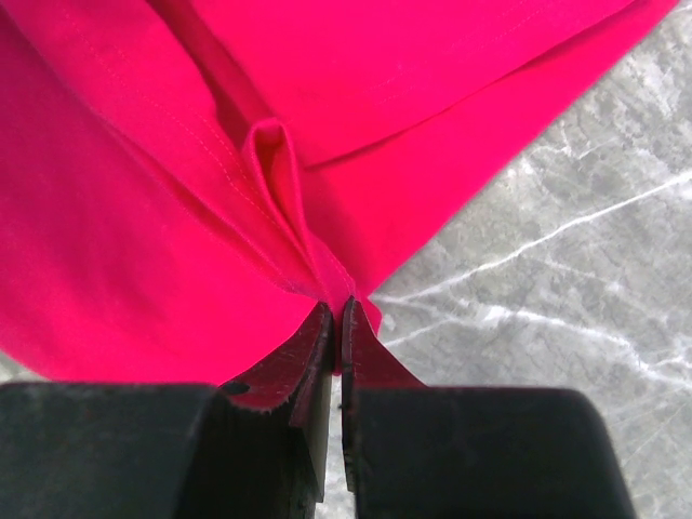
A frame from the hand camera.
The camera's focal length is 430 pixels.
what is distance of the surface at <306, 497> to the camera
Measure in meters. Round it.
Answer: 0.07 m.
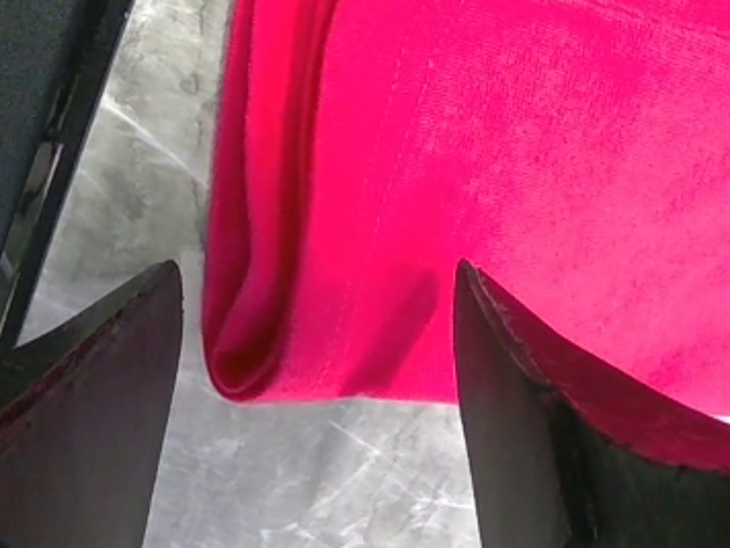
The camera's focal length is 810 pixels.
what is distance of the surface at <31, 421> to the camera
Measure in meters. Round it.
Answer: 0.08 m.
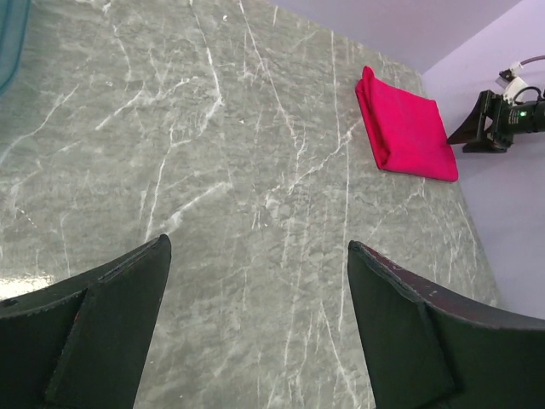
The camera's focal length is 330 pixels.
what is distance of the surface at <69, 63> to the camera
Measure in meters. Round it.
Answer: 0.37 m.
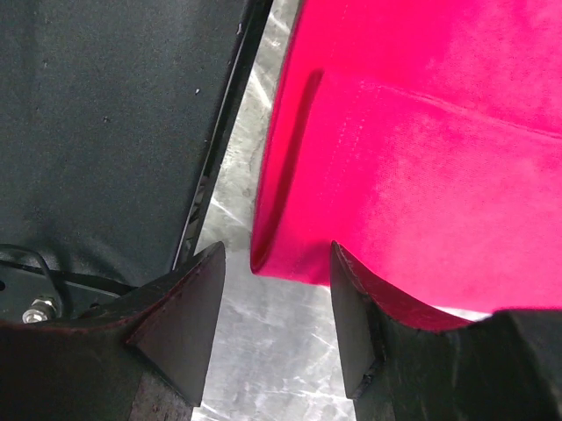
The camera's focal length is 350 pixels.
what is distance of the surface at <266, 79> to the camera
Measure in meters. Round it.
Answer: 0.13 m.
